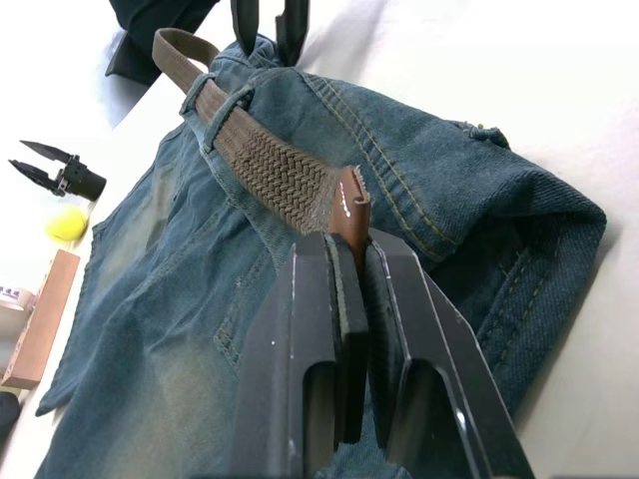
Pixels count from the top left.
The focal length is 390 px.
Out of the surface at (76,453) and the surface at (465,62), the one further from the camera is the surface at (76,453).
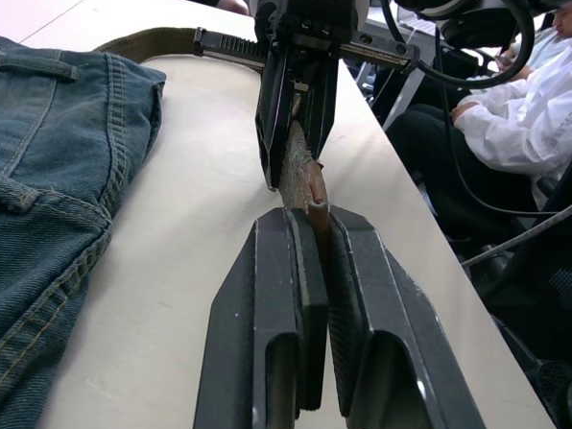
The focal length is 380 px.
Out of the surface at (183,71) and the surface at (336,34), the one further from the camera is the surface at (183,71).
